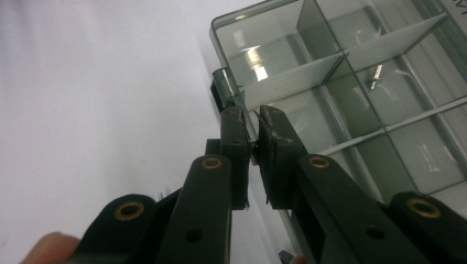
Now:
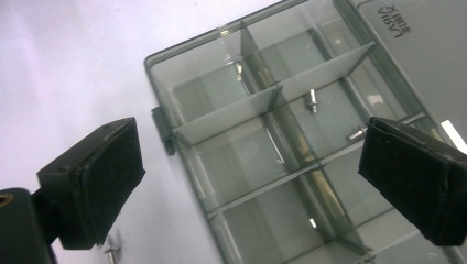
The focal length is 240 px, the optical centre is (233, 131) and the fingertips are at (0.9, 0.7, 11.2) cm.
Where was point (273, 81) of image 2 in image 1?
[339, 49]
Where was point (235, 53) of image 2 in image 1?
[290, 26]
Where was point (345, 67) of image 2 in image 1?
[404, 43]
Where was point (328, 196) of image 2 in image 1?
[391, 162]
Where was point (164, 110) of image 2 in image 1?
[229, 70]
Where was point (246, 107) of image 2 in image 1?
[305, 74]
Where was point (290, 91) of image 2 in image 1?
[354, 61]
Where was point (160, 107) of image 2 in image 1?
[224, 68]
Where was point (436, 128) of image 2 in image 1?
out of view
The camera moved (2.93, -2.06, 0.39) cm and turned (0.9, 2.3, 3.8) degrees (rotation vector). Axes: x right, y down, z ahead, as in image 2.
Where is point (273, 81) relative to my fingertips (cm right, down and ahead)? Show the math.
Match in image 1: (339, 49)
Lens distortion: small
With the camera's turn undone = (339, 49) rotated by (-0.9, -2.3, -3.8) degrees = (322, 48)
Shift in x = 322 - 273 = 49 px
Pixels from centre = 322 - 233 = 89 px
Depth = (focal length * move right - pixels from centre * move ahead) / shift = (240 * 2.93 - 89 * 0.39) / 49 = (703.2 - 34.71) / 49 = 668.49 / 49 = 13.6 cm
Right of the camera = (x - centre x) * depth / focal length = (273 - 233) * 13.6 / 240 = 2.3 cm
Down from the camera = (y - centre y) * depth / focal length = (81 - 131) * 13.6 / 240 = -2.8 cm
From the fingertips = (right, down, depth) - fingertips = (2.3, -2.8, 13.6) - (0.9, 0.7, 11.2) = (1.4, -3.5, 2.4) cm
Between the fingers? no
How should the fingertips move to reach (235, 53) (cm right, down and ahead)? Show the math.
Match in image 1: (290, 26)
Lens distortion: small
With the camera's turn undone = (290, 26) rotated by (-0.9, -2.3, -3.8) degrees = (273, 28)
Shift in x = 273 - 235 = 38 px
Pixels from centre = 273 - 233 = 40 px
Depth = (focal length * move right - pixels from centre * move ahead) / shift = (240 * 2.93 - 40 * 0.39) / 38 = (703.2 - 15.6) / 38 = 687.6 / 38 = 18.1 cm
Right of the camera = (x - centre x) * depth / focal length = (235 - 233) * 18.1 / 240 = 0.2 cm
Down from the camera = (y - centre y) * depth / focal length = (53 - 131) * 18.1 / 240 = -5.9 cm
From the fingertips = (right, down, depth) - fingertips = (0.2, -5.9, 18.1) - (0.9, 0.7, 11.2) = (-0.7, -6.6, 6.9) cm
Between the fingers? no
